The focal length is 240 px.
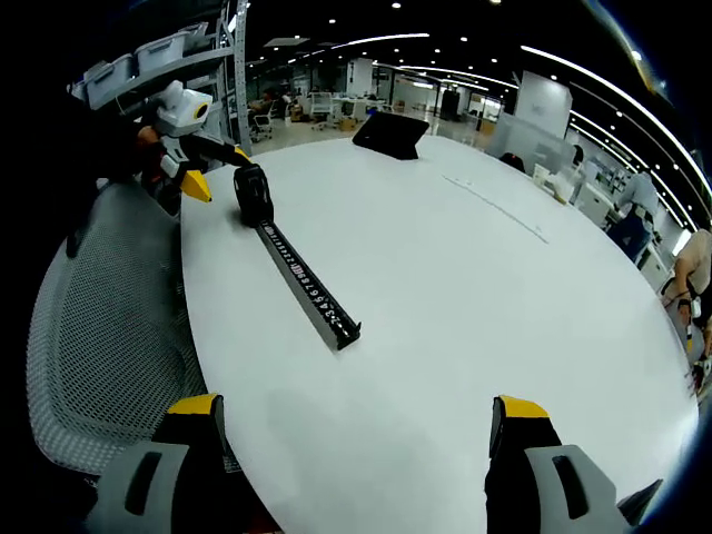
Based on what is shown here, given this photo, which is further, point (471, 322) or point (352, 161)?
point (352, 161)

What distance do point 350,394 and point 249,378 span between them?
85mm

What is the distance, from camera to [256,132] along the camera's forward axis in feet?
10.85

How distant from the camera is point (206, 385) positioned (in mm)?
160

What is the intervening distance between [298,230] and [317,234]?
0.03 metres

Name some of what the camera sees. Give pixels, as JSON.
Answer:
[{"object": "mesh chair", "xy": [101, 335]}]

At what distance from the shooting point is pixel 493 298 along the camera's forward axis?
249 mm

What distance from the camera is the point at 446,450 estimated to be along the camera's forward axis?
14.1cm

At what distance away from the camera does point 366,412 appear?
16.3 cm

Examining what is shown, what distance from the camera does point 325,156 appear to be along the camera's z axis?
1.678 ft

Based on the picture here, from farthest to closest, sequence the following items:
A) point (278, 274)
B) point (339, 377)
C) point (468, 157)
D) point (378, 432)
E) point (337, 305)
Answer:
point (468, 157), point (278, 274), point (337, 305), point (339, 377), point (378, 432)

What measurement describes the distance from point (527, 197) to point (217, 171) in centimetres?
87.7

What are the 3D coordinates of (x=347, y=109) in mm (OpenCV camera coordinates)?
(-191, -3148, 3482)

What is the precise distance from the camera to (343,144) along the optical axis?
0.59m

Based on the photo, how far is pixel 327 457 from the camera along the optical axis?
0.14 meters

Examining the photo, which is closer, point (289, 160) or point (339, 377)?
point (339, 377)

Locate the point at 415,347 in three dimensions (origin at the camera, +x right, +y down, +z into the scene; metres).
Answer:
(0.052, 0.060, 0.203)

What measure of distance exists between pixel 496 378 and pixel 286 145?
11.515 ft
